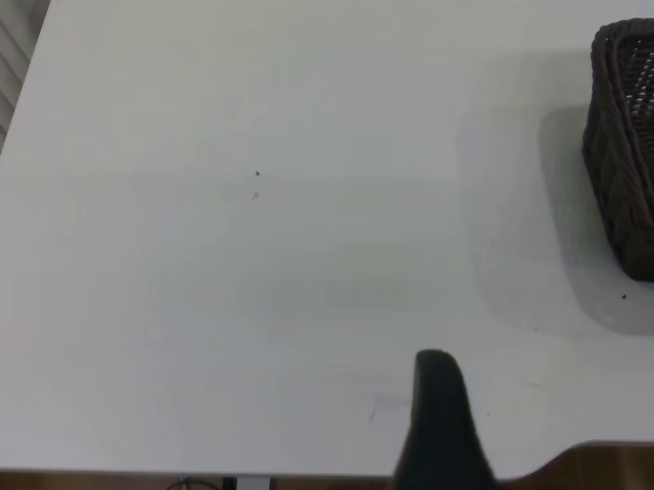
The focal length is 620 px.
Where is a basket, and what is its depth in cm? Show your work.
Pixel: (618, 135)
Opposite edges: (618, 22), (618, 259)
Span in pixels = 259 - 22 = 237 px
Physical span ≈ 16.7 cm
Depth = focal length · physical span / span in pixels = 620 · 16.7 / 237 = 43.7 cm
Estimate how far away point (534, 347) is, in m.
0.439
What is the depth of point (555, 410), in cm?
41.9
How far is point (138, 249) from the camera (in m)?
0.484
